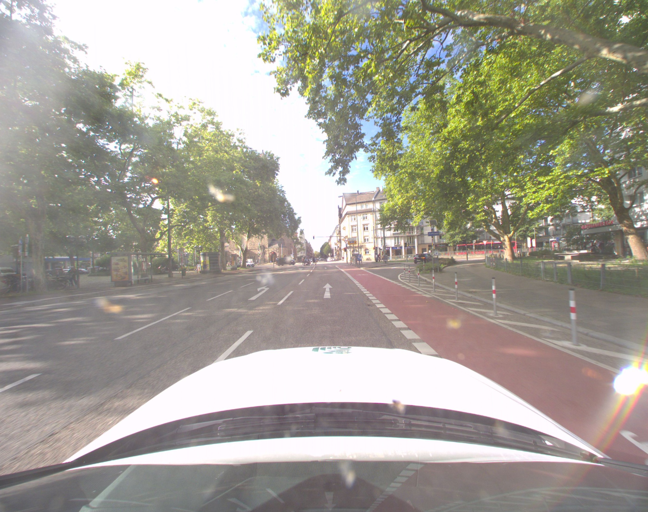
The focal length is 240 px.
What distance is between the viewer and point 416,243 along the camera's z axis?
7183 centimetres

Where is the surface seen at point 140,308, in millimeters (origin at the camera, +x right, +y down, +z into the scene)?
(-6389, 1813, 8239)

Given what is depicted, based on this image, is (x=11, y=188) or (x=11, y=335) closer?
(x=11, y=335)

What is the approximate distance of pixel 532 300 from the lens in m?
7.14

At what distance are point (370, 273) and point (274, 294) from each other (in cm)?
1125

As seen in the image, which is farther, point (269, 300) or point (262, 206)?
point (262, 206)

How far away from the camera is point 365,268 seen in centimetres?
2723

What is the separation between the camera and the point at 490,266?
19791 mm

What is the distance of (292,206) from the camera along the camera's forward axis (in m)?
46.2

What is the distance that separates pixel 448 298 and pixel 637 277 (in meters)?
5.33

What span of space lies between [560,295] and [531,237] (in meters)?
58.3

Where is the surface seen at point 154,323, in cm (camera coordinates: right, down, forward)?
(-433, 168, 602)

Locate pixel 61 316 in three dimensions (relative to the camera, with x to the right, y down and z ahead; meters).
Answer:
(-8.25, 1.90, 7.48)

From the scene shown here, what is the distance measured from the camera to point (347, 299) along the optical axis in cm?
867

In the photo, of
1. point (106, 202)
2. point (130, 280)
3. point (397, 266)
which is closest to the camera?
point (106, 202)

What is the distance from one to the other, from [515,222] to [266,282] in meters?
32.4

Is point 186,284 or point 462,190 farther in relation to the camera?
point 186,284

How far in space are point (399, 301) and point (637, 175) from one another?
33.7 m

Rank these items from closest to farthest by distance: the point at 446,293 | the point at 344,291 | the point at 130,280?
the point at 446,293
the point at 344,291
the point at 130,280

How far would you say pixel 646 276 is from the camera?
7.58 meters

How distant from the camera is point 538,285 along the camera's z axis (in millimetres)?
9565

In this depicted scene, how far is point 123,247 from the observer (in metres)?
63.1

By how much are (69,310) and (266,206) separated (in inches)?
1046
